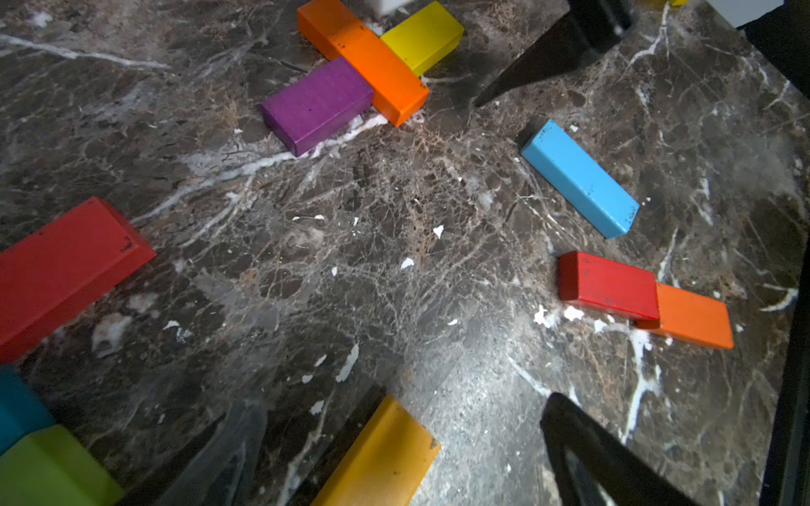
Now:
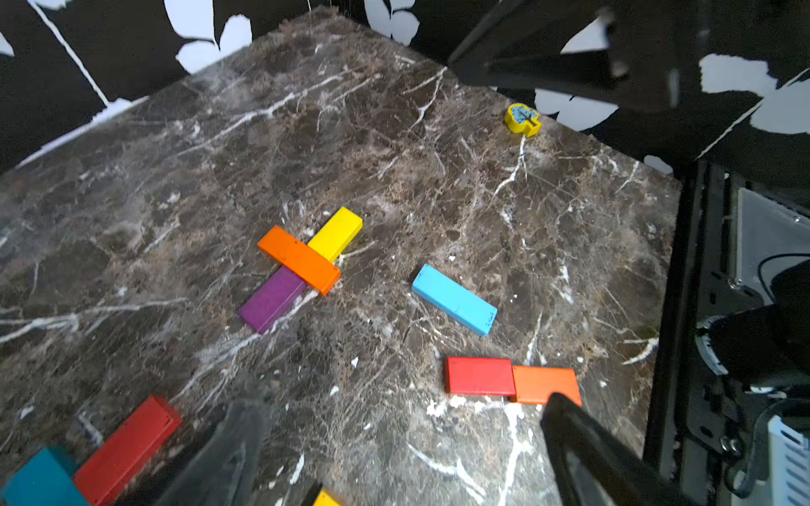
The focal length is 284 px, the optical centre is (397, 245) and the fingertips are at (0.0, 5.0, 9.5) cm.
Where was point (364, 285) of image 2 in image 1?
[455, 129]
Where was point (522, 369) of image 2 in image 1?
[667, 289]
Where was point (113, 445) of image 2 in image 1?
[19, 266]
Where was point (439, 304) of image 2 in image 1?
[565, 181]
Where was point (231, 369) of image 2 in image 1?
[244, 196]
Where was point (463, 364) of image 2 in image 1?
[596, 265]
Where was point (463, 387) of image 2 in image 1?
[594, 295]
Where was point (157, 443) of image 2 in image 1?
[106, 281]
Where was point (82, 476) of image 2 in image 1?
out of view
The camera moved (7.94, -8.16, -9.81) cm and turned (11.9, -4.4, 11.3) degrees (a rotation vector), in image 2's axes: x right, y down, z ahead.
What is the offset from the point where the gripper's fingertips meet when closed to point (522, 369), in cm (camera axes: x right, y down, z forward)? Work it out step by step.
Match in image 1: (667, 289)
Lens distortion: small
Corrected for the turn = (667, 289) rotated by (-11.9, 4.4, -11.3) degrees = (733, 294)
Shift in x = 733 - 522 = 211 px
Pixels from centre = 733 - 397 = 336 px
Depth = (focal length · move right - pixels from centre · move ahead) / shift = (284 · 7.94 - 336 · (-9.81)) / 211 = (2254.96 - (-3296.16)) / 211 = 5551.12 / 211 = 26.3 cm
Right of the camera ≈ 11.6 cm
Down from the camera ≈ 10.8 cm
From the fingertips = (right, down, depth) - fingertips = (11.6, 10.8, 26.3) - (0.0, 5.0, 9.5) = (11.6, 5.8, 16.8) cm
Between the fingers? no
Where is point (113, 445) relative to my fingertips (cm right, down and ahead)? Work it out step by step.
Match in image 1: (19, 266)
Lens distortion: small, but non-square pixels can throw off triangulation
Depth by eye ≈ 21.0 cm
Right of the camera ≈ -21.1 cm
Down from the camera ≈ 13.9 cm
From the fingertips = (right, down, depth) - fingertips = (-21.1, 13.9, 21.0) - (0.0, 5.0, 9.5) = (-21.1, 8.9, 11.5) cm
Between the fingers? no
